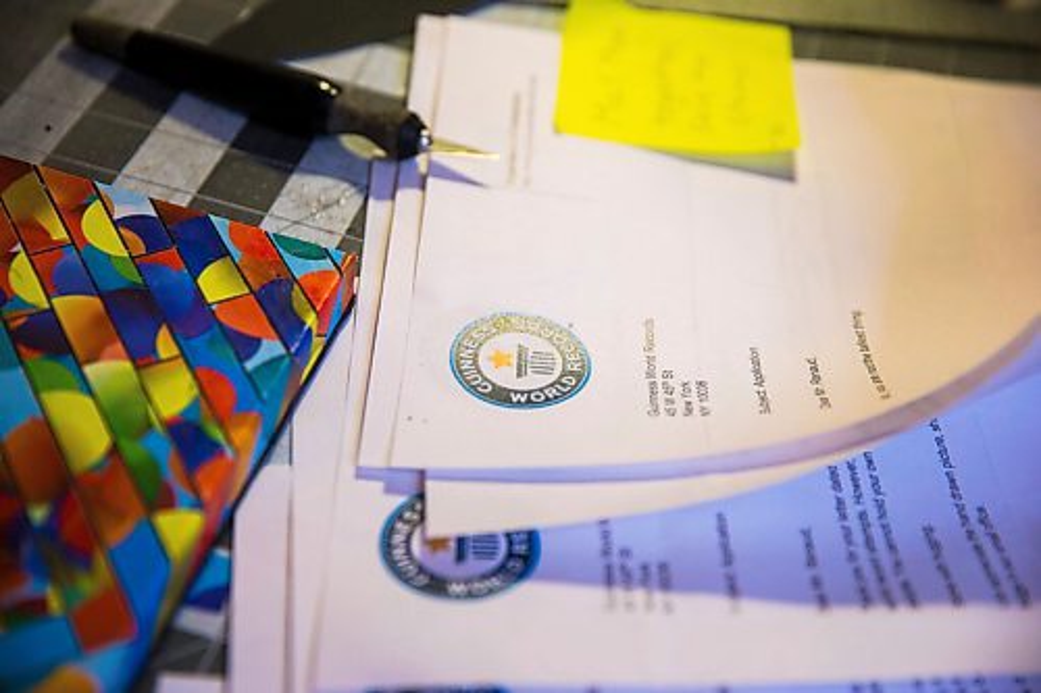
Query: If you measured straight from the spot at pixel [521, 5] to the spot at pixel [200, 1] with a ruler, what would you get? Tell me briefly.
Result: It's about 13.0 centimetres.
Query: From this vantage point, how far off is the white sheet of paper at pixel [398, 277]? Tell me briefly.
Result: It's about 58.6 centimetres away.
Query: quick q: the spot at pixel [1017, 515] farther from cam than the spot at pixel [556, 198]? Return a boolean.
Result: false
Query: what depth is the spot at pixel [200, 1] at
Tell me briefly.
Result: Roughly 68.4 centimetres.
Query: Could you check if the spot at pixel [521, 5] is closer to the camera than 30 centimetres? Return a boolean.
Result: false
